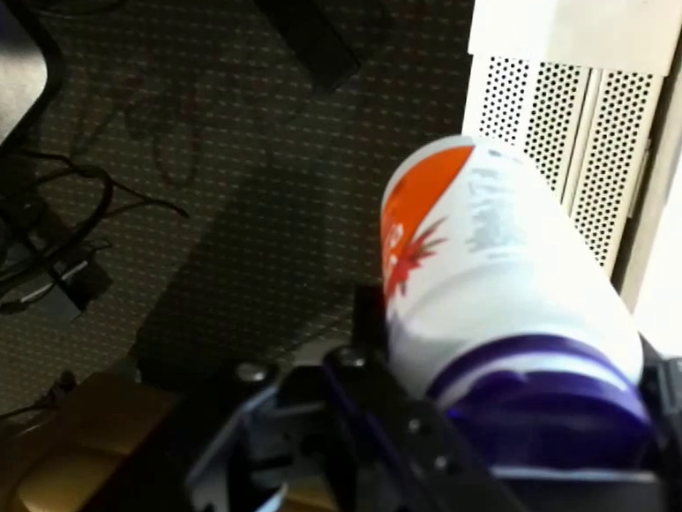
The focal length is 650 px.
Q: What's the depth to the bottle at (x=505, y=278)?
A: About 0.13 m.
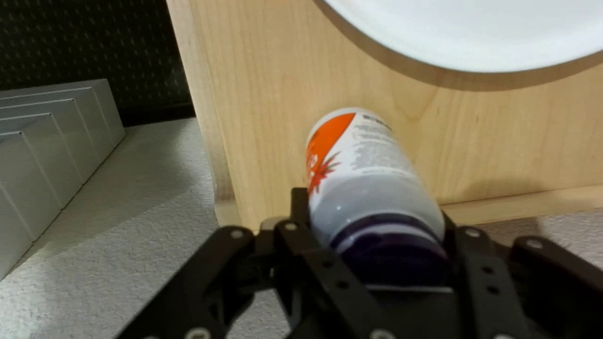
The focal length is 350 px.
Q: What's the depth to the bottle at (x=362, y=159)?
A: About 0.14 m.
